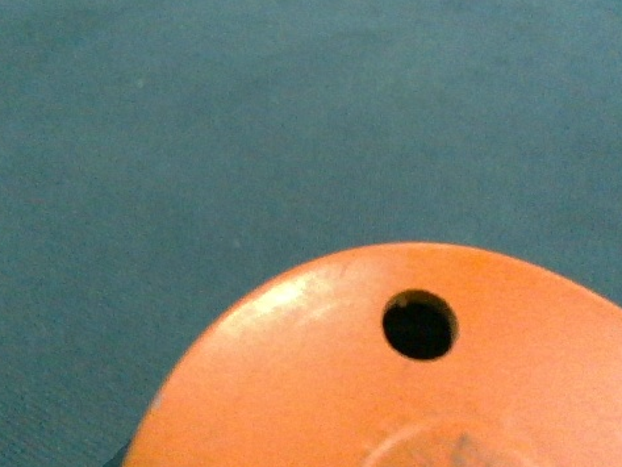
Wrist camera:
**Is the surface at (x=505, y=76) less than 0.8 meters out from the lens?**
Yes

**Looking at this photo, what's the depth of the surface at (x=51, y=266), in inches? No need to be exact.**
11 inches

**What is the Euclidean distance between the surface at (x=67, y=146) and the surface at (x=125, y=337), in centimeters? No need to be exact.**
17 centimeters

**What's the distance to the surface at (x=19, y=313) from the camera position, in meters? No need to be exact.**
0.25 meters

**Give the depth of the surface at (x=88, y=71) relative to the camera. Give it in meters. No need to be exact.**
0.43 meters

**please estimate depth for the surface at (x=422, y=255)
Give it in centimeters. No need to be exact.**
8 centimeters

